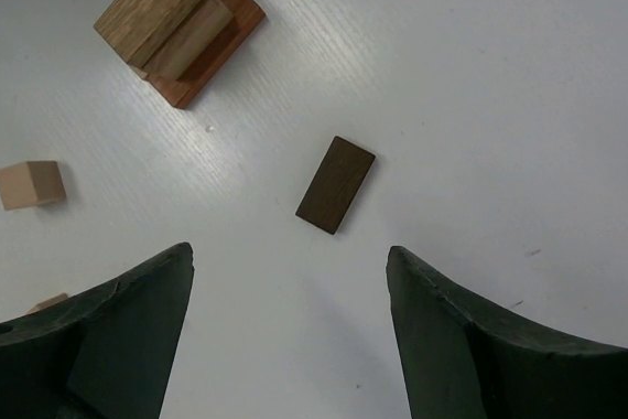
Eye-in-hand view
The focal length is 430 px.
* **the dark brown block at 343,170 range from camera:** 28.3 centimeters
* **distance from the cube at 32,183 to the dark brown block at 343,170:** 22.0 centimeters
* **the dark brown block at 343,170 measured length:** 5.8 centimeters
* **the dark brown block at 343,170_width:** 2.9 centimeters
